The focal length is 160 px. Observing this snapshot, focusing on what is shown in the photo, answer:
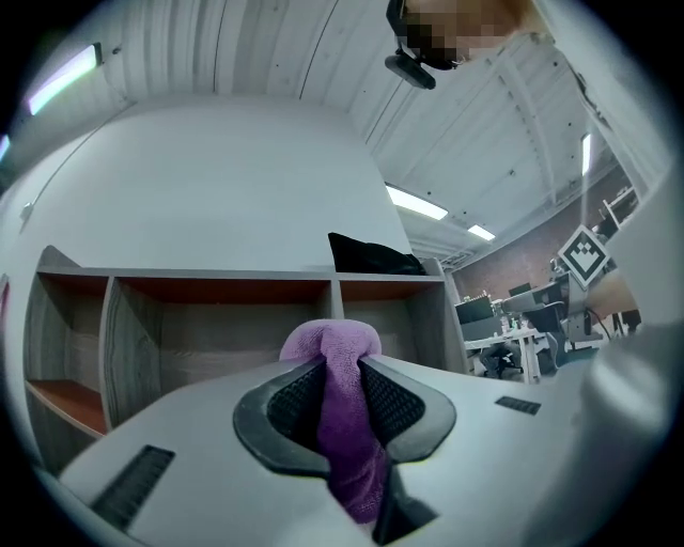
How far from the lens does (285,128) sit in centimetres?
59.7

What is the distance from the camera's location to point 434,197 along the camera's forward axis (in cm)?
218.0

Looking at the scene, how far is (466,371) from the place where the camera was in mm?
241

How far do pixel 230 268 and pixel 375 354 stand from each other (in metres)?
0.32

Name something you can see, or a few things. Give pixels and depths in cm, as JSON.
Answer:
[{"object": "shelf", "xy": [224, 319], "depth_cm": 25.1}]

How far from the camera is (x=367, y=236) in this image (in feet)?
1.54

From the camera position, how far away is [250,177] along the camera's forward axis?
15.76 inches

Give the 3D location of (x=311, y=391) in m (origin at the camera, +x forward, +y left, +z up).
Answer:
(0.077, 0.016, -0.066)

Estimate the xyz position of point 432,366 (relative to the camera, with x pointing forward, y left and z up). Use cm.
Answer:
(31.8, -21.6, -22.2)

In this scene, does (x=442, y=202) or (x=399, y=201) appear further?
(x=442, y=202)

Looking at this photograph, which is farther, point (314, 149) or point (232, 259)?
point (314, 149)

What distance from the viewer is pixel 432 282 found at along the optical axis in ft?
0.98

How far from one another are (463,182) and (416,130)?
1.24m

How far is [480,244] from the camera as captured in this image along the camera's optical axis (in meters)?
3.69

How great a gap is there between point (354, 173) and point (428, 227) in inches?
111.47

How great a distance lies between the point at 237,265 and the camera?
0.978 feet

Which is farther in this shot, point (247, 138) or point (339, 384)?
point (247, 138)

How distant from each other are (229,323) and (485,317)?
254.4 centimetres
